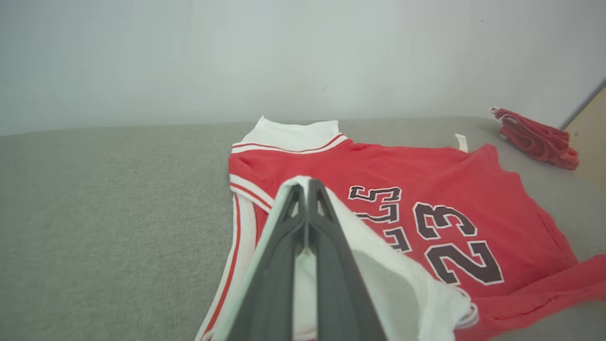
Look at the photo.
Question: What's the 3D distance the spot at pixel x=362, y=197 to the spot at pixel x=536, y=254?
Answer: About 0.206 m.

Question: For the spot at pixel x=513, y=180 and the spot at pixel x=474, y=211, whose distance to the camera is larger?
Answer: The spot at pixel x=513, y=180.

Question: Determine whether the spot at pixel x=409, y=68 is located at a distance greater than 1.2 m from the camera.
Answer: No.

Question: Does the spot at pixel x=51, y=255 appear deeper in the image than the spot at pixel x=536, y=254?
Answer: No.

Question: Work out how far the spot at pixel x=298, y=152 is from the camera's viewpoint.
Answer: About 0.309 m.

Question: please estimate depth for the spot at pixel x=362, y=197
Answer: About 0.272 m.

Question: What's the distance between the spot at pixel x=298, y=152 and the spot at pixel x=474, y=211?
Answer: About 0.234 m.

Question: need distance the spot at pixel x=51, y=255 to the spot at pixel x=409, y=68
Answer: About 0.711 m.

